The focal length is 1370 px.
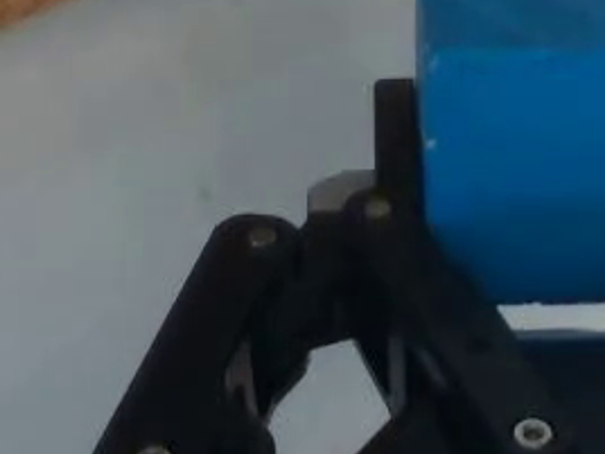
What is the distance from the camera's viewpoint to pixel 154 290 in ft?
1.536

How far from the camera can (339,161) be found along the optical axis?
436mm

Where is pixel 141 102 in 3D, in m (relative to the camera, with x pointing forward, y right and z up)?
(0.426, -0.049, 0.038)

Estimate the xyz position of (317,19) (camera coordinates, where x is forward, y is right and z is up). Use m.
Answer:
(0.408, 0.004, 0.061)

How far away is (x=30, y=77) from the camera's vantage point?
422 millimetres

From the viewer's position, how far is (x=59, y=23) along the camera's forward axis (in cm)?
41.1

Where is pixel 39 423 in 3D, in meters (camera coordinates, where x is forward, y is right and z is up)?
(0.506, -0.096, -0.072)

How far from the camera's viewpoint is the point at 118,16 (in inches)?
16.12

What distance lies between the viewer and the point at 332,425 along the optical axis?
1.648ft

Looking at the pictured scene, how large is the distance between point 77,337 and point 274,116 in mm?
114

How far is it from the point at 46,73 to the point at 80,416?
0.464 feet

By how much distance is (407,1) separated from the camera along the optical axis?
15.90 inches

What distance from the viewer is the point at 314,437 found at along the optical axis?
50.6 centimetres

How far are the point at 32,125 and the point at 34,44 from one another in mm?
28

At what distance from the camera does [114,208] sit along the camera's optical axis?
449 millimetres
